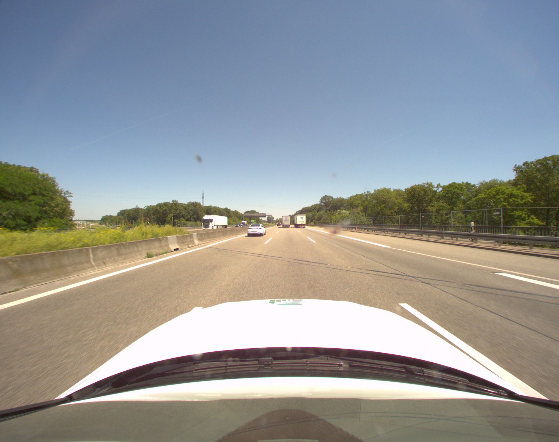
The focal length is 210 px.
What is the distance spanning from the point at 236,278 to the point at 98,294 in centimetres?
316

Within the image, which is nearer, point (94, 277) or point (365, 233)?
point (94, 277)

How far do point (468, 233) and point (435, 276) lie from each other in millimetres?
9287

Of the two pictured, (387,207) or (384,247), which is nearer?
(384,247)

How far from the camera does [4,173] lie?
27535 mm

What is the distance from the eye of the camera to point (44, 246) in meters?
6.25

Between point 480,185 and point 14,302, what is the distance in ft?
367

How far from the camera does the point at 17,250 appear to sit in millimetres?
5920

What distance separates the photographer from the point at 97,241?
25.0ft

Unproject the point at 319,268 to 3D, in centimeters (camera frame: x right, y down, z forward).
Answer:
(125, 166, 719)

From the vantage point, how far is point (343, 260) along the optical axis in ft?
27.9

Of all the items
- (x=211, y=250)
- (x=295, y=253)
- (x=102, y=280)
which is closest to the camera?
(x=102, y=280)

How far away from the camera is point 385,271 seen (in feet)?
21.2

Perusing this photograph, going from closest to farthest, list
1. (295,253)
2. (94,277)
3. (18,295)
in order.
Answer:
(18,295) → (94,277) → (295,253)

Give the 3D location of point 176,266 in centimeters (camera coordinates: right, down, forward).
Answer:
(-406, 176, 798)

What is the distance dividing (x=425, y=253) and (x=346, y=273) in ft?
19.6

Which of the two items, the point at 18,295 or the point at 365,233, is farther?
the point at 365,233

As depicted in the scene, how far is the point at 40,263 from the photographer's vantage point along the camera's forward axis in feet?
19.0

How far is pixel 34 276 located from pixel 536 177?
3564 inches

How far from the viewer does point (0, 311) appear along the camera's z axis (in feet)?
13.2

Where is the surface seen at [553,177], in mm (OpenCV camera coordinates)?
(64758, -9946, 50217)

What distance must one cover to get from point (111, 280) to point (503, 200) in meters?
57.7

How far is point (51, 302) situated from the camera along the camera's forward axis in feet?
14.6
